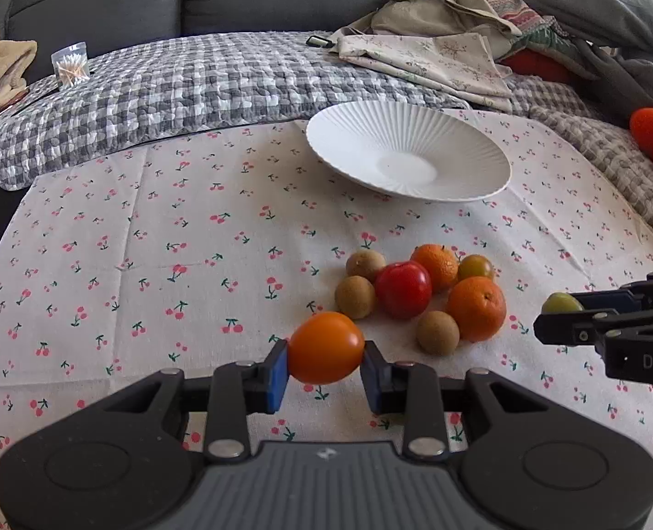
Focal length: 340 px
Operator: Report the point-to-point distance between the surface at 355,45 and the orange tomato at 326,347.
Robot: 0.579 meters
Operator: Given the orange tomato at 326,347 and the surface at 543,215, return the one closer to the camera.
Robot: the orange tomato at 326,347
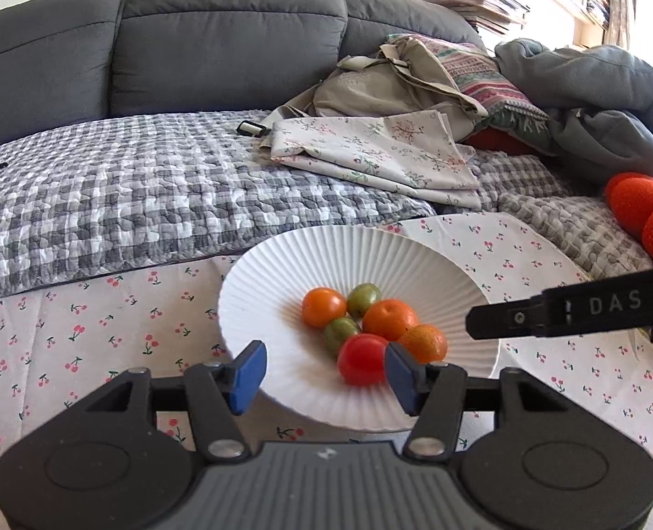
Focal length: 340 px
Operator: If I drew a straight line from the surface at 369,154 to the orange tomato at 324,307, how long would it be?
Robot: 0.316 meters
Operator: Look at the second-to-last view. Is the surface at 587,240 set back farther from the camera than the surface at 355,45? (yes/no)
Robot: no
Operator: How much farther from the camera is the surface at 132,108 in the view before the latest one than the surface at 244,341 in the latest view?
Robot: 0.150 meters
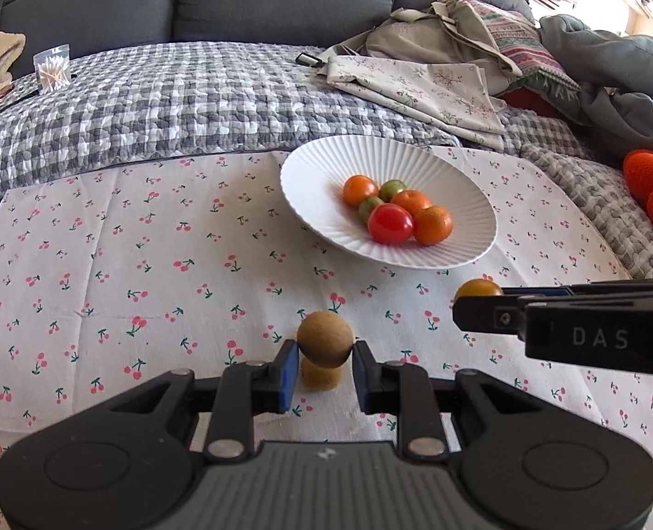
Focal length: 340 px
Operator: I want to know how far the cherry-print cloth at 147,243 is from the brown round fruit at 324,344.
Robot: 0.215 meters
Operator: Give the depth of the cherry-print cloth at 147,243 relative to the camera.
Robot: 0.279 meters
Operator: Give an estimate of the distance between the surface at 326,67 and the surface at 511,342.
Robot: 0.499 meters
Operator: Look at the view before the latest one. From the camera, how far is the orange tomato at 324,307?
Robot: 0.260 meters
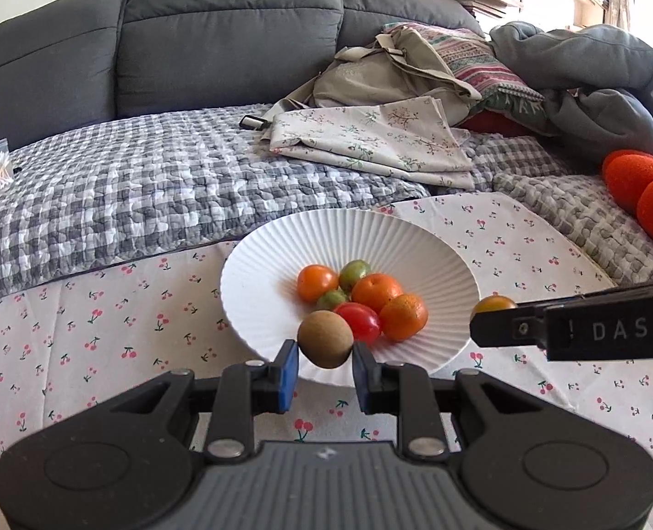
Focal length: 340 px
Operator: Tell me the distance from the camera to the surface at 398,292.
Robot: 0.273 meters
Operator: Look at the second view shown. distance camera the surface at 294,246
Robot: 0.312 meters
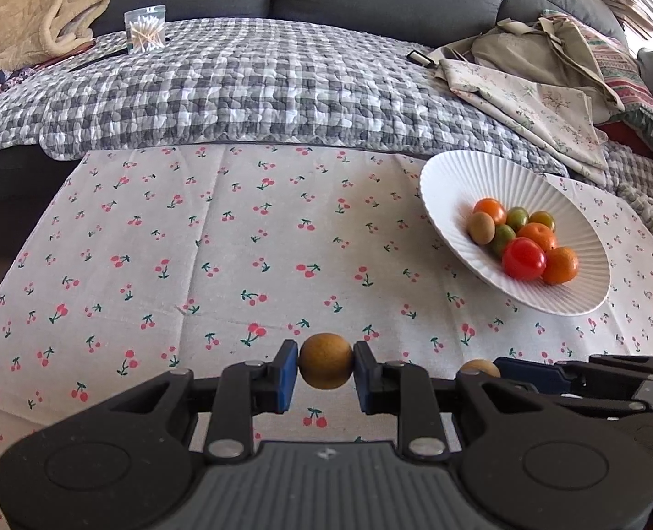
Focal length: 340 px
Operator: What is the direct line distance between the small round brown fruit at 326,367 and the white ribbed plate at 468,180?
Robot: 0.278 meters
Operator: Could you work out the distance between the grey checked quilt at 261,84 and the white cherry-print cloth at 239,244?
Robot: 0.216 meters
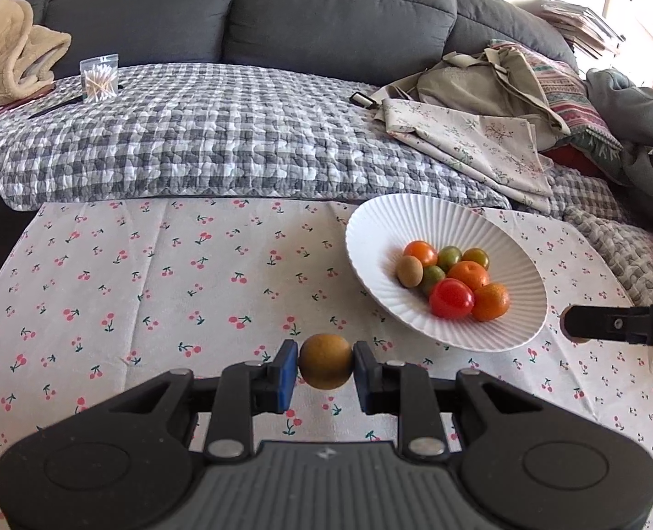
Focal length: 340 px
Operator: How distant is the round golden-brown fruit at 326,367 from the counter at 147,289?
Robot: 0.209 meters
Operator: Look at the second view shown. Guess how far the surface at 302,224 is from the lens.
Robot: 0.370 meters
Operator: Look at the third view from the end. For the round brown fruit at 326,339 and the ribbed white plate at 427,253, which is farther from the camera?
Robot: the ribbed white plate
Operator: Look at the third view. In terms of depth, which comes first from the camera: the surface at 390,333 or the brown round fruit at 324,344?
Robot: the brown round fruit at 324,344
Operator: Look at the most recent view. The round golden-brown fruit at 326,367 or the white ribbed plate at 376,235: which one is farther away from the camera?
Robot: the white ribbed plate
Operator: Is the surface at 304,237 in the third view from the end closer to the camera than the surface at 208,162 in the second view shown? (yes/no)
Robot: yes
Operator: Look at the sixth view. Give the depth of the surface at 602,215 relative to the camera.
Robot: 0.539 meters
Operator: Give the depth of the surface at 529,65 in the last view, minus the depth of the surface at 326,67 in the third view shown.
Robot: 0.098 meters
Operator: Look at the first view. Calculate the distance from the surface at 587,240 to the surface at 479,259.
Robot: 0.194 meters
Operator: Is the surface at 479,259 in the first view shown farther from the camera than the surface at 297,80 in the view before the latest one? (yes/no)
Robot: no
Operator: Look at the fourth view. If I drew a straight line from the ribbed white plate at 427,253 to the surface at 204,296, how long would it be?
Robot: 0.218 meters
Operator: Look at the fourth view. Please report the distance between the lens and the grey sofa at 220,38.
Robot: 0.668 meters
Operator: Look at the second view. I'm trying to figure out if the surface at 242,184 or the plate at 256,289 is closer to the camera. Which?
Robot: the plate at 256,289
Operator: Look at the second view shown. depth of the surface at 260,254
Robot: 0.292 meters
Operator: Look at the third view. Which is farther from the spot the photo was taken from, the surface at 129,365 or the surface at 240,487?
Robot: the surface at 129,365
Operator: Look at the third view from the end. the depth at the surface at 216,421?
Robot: 0.069 meters
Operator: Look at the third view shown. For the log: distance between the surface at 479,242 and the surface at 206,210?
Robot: 0.259 meters
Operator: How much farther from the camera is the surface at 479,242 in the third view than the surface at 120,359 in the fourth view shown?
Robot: 0.046 meters
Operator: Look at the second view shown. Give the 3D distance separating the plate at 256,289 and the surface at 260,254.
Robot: 0.038 meters
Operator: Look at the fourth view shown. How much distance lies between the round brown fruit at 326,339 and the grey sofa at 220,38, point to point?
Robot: 0.821 meters
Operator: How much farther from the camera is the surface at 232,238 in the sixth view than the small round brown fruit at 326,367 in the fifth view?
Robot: 0.203 meters
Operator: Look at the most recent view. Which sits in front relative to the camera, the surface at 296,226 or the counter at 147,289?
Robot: the counter at 147,289
